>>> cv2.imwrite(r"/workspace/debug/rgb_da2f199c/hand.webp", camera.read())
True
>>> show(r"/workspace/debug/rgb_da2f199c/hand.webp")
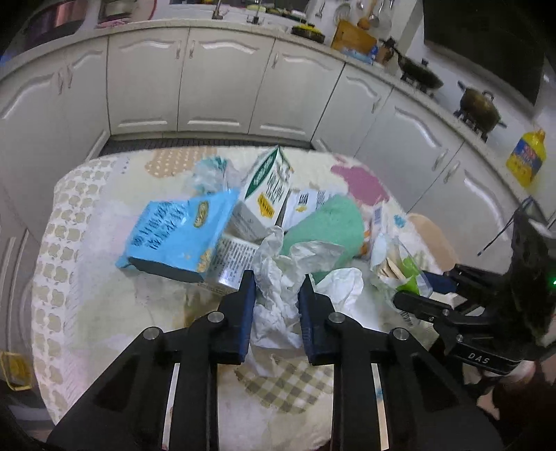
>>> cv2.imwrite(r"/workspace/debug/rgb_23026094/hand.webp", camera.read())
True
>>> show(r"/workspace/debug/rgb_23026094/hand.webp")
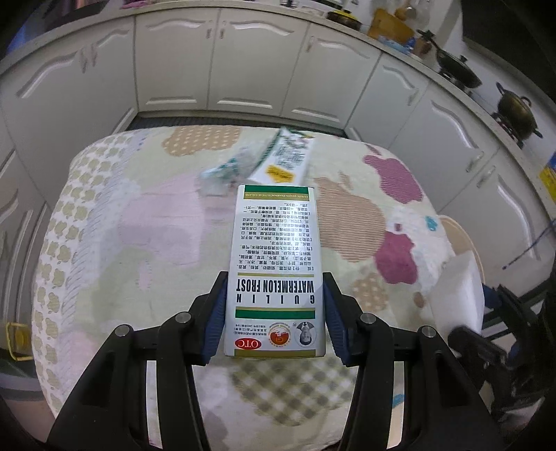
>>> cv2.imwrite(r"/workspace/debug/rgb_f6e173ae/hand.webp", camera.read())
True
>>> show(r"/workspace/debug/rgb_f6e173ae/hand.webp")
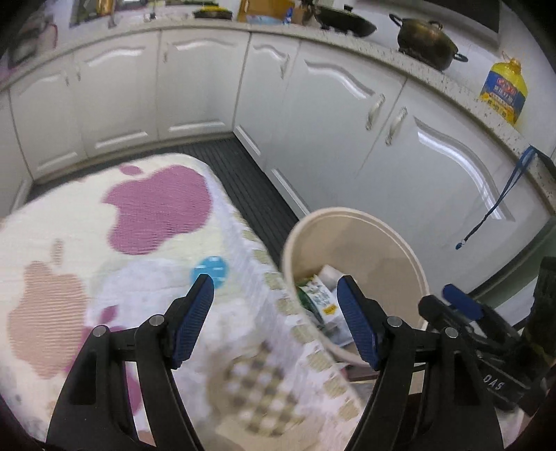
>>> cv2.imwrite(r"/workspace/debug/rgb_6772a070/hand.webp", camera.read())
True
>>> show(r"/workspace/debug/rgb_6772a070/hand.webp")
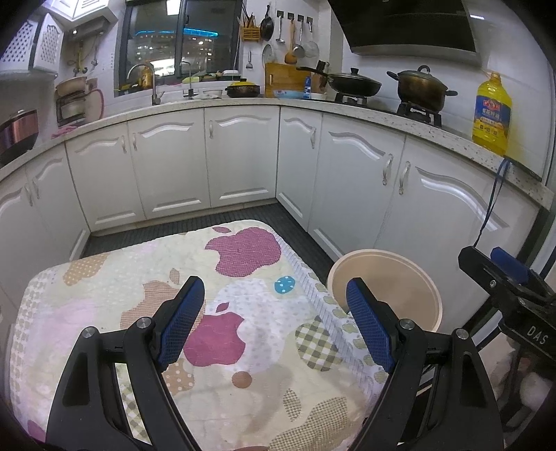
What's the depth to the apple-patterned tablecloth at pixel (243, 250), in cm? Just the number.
36.6

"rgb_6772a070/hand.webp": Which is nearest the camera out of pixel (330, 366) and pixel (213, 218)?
pixel (330, 366)

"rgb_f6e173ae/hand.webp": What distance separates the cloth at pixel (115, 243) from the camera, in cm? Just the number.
16.0

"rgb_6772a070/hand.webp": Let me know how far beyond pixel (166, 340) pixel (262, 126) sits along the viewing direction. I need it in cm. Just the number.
116.0

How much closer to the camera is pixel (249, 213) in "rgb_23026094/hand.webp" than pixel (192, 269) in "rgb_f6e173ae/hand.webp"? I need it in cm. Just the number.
4.0

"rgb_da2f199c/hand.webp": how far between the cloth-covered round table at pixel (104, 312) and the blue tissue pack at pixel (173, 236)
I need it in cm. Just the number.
10.6

